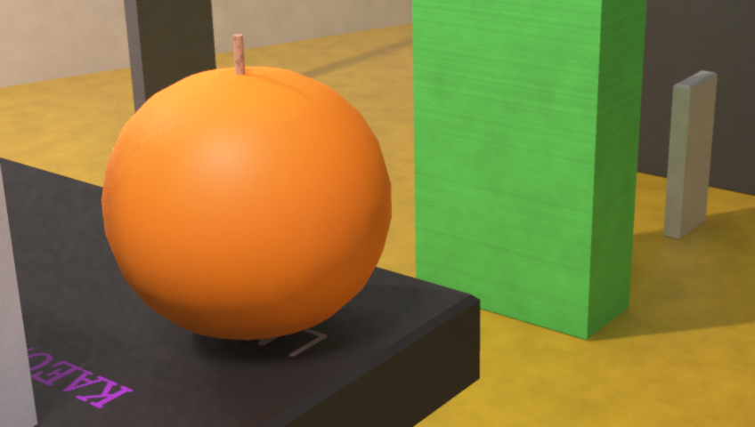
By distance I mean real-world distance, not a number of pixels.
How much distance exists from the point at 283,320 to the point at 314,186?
0.120ft

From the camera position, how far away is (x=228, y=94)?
30.2 centimetres

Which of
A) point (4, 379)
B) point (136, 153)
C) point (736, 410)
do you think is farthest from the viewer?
point (736, 410)

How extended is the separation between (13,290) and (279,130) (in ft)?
0.237

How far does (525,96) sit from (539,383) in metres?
0.417

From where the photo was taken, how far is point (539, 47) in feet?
5.720

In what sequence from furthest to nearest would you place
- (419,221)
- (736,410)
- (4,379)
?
(419,221)
(736,410)
(4,379)

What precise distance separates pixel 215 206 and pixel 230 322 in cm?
3.3

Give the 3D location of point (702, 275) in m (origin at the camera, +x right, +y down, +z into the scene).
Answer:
(0.550, 0.105, 2.067)

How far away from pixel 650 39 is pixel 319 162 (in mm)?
2246

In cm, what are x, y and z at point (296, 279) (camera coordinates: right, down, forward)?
(-2.0, 1.6, 29.8)

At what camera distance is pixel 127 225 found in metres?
0.300

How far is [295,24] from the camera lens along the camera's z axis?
3729 mm

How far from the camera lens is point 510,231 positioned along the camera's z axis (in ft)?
6.153

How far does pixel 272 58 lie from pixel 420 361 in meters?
3.272

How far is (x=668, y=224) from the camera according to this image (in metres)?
2.212

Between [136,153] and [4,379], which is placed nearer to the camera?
[4,379]

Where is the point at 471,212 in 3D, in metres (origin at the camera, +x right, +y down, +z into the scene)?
(0.147, -0.002, 1.911)

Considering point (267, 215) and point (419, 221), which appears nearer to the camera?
point (267, 215)

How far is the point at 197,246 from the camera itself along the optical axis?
292 mm

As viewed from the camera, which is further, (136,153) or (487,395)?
(487,395)

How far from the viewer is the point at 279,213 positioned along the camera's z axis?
0.291 m

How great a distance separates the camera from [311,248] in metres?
0.296
